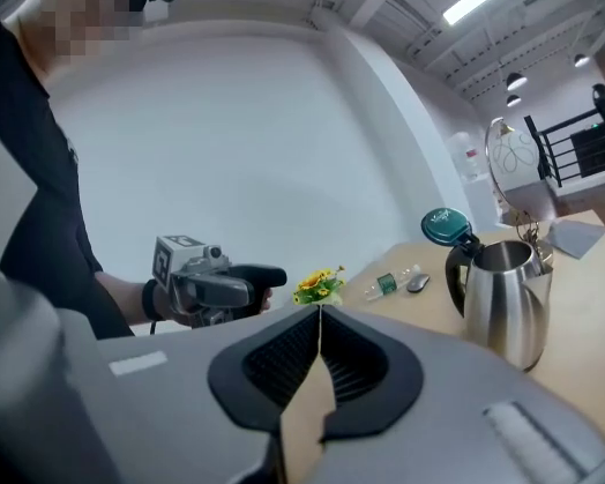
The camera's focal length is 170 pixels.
Q: For this image, is the surface at (259, 250) less than 40 centimetres away from the camera?
A) Yes B) No
A: B
Q: The surface at (380, 187): less than 200 centimetres from camera?
A) Yes B) No
A: A
Q: Would you say the surface at (267, 261) or the surface at (341, 98) is farther from the camera?
A) the surface at (341, 98) B) the surface at (267, 261)
A: A
Q: Is the surface at (477, 141) nearer to the point the photo was taken from than the surface at (409, 295)?
A) Yes B) No
A: B
Q: How far away does the surface at (357, 132) sit from the point where this was shot?
A) 452.1 centimetres B) 213.6 centimetres C) 100.9 centimetres D) 957.2 centimetres
A: C
